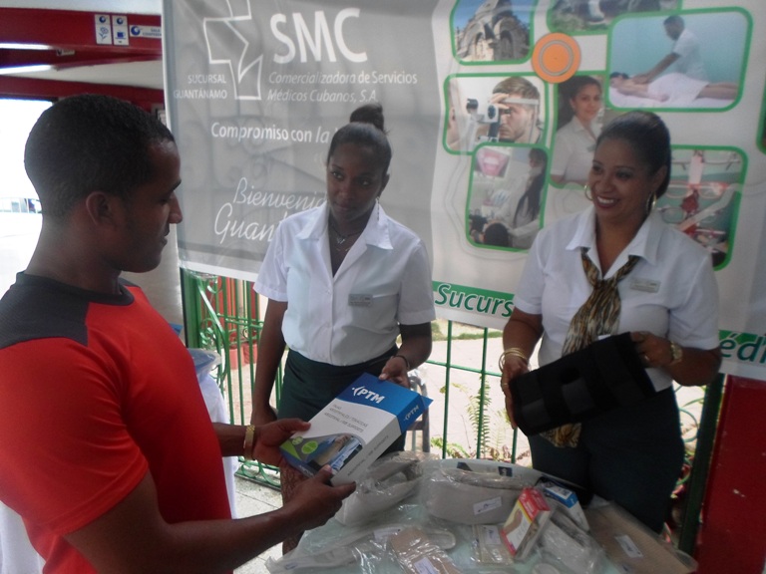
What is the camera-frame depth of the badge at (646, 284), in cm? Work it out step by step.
Edge pixels: (630, 282), (659, 288)
Real size across the view: about 6.8 cm
Size in the image = sqrt((659 - 630)^2 + (288 - 282)^2) = 30 px
Focal length: about 550 px
Depth = focal length * real size / size in the image = 550 * 6.8 / 30 = 124.7 cm
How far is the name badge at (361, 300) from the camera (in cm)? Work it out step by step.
Edge pixels: (348, 299), (372, 299)
Real size across the view: about 6.1 cm
Size in the image = 372 - 348 = 24 px
Depth = focal length * real size / size in the image = 550 * 6.1 / 24 = 139.8 cm
